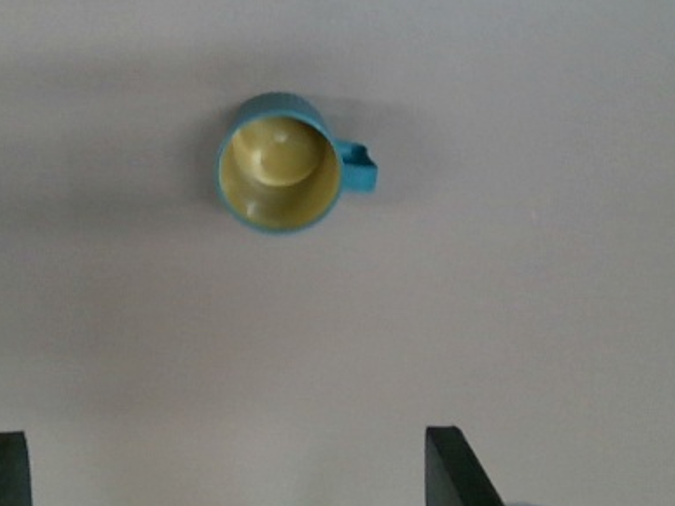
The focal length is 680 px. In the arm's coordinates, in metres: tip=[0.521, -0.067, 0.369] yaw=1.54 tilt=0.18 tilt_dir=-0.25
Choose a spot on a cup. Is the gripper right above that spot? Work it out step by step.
Cup: pixel (286, 171)
Where the gripper would land: (271, 137)
Gap right in the picture ~ 0.010 m
Gap up in the picture ~ -0.027 m
Picture right, in the arm's axes = (cos(yaw), sin(yaw)) = (cos(1.54), sin(1.54)) = (0.031, 1.000)
Picture up, in the arm's axes = (-sin(yaw), cos(yaw)) = (-1.000, 0.031)
Move = gap right * picture right + gap up * picture up = 0.010 * (0.031, 1.000) + (-0.027) * (-1.000, 0.031) = (0.027, 0.009) m
Target = tip + move = (0.521, -0.067) + (0.027, 0.009) = (0.548, -0.058) m
Length of the move = sqrt(0.027**2 + 0.009**2) = 0.028 m
Lined up (within 0.02 m)? 0.028 >= 0.02, so no
